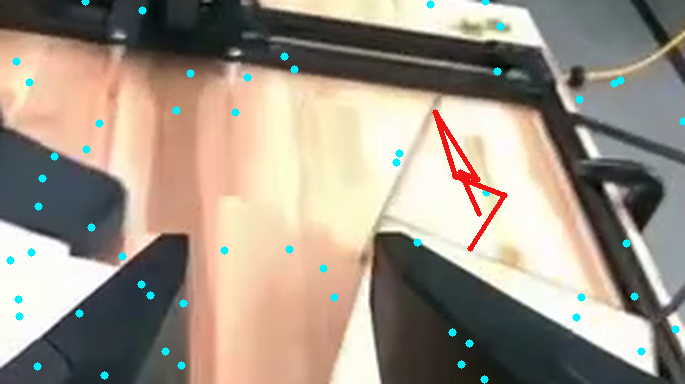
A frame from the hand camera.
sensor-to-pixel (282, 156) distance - 27.2 inches.
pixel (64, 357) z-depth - 2.7 inches.
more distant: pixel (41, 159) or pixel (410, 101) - Pixel (410, 101).
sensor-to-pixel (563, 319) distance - 23.2 inches.
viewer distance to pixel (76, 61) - 27.6 inches.
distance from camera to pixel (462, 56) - 33.8 inches.
